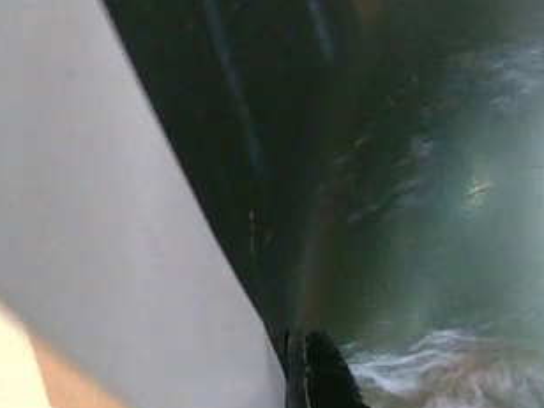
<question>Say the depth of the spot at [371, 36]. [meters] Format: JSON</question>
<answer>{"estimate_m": 0.104}</answer>
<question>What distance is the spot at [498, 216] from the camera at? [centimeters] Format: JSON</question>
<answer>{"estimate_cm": 11.1}</answer>
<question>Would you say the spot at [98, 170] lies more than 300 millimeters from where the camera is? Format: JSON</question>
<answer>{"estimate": false}</answer>
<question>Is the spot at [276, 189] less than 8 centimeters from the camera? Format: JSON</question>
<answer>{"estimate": false}</answer>
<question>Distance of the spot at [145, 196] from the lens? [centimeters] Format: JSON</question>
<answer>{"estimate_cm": 12.3}</answer>
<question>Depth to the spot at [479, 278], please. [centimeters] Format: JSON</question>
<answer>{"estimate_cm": 11.5}</answer>
